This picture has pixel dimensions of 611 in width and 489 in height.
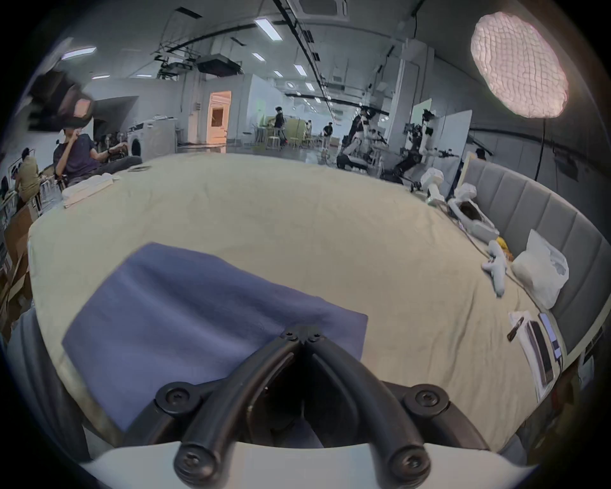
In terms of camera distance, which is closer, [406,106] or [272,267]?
[272,267]

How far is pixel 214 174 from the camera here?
0.523 metres

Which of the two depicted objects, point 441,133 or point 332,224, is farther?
point 441,133

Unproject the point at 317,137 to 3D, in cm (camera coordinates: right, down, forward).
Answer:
(43.2, -386.9, 577.2)

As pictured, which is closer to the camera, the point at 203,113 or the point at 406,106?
the point at 406,106

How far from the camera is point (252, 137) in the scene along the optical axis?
5673 mm

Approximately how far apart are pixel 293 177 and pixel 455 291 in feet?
1.850

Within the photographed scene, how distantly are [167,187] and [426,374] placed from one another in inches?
25.06

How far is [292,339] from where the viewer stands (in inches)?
3.30

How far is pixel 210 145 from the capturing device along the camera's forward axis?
16.413ft

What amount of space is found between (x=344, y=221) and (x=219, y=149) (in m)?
5.883

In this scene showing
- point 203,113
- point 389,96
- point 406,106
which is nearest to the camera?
point 406,106

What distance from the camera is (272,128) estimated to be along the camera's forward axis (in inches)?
209.43

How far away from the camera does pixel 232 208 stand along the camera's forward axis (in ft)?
1.083

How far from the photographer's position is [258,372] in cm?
5.9

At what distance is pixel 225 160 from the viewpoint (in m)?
0.752

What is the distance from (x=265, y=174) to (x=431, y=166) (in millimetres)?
3530

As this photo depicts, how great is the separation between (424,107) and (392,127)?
209.3 cm

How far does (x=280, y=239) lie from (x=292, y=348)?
20.1cm

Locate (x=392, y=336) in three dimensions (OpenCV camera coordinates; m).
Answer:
(0.090, 0.094, 0.158)

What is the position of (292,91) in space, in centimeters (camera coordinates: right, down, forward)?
(-48.3, -564.6, 508.4)

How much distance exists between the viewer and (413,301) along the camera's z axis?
0.202 m

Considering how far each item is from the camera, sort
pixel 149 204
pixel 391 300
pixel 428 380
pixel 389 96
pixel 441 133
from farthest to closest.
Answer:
pixel 389 96
pixel 441 133
pixel 149 204
pixel 391 300
pixel 428 380
